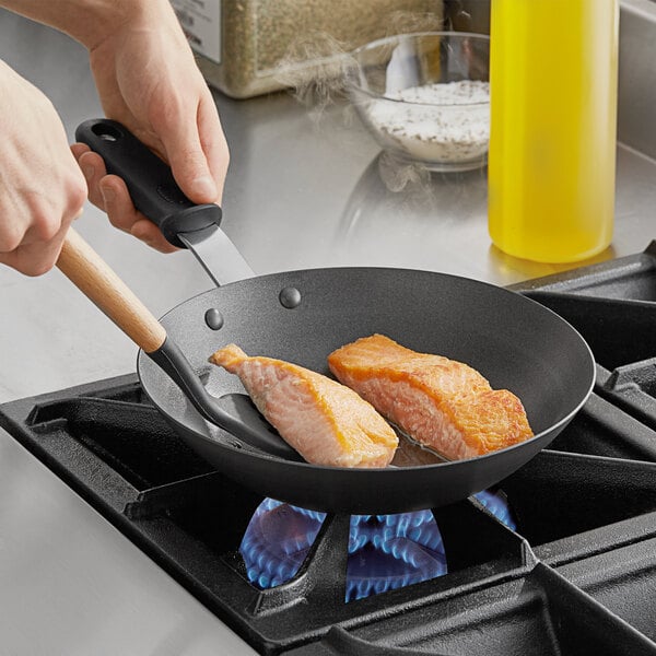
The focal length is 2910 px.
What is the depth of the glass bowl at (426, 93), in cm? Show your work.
Edge pixels: (351, 97), (489, 97)
Real size: about 8.7 cm
Size in pixels = 489 - 351 = 138 px
Depth = focal length * real size / size in pixels = 2910 * 8.7 / 138 = 183.5 cm
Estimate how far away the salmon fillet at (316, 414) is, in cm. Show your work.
Edge pixels: (233, 344), (370, 468)
Real size: about 9.2 cm
Size in pixels = sqrt((370 - 233)^2 + (468 - 344)^2) = 185 px
Depth = focal length * real size / size in pixels = 2910 * 9.2 / 185 = 144.7 cm
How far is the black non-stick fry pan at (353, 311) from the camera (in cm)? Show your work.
Edge pixels: (77, 139), (592, 361)
Real size: about 28.9 cm
Size in pixels = sqrt((592 - 77)^2 + (361 - 139)^2) = 561 px
Depth = focal length * real size / size in pixels = 2910 * 28.9 / 561 = 149.9 cm
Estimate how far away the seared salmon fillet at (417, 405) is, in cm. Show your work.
Edge pixels: (345, 344), (509, 447)
Real size: about 9.6 cm
Size in pixels = sqrt((509 - 345)^2 + (447 - 344)^2) = 194 px
Depth = focal length * real size / size in pixels = 2910 * 9.6 / 194 = 144.0 cm
